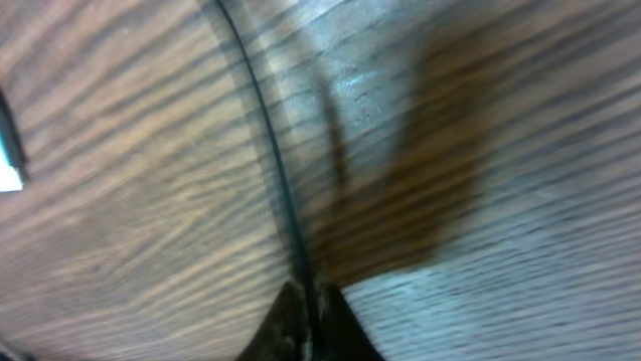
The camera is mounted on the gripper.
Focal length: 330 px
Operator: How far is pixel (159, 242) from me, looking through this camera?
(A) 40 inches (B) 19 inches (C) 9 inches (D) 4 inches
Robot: D
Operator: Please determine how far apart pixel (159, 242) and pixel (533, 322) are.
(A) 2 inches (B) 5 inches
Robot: B
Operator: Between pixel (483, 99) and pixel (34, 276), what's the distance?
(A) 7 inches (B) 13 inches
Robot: A
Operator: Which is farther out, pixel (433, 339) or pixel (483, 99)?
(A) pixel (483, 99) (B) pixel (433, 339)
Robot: B
